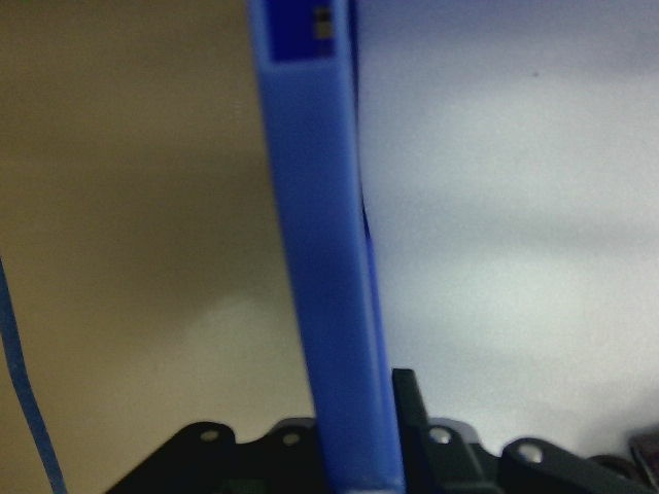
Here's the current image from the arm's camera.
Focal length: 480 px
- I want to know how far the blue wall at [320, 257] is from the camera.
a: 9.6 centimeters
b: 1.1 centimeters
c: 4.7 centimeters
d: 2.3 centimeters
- a
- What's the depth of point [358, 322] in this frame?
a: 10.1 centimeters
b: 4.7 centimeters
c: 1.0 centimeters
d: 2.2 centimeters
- a
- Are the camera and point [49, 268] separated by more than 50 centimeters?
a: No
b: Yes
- a
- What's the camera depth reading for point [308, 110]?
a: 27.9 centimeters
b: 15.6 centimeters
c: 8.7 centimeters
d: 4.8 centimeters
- c
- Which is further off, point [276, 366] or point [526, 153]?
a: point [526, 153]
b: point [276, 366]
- b
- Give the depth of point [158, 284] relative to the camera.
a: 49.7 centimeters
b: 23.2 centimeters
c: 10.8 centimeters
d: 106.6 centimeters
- b
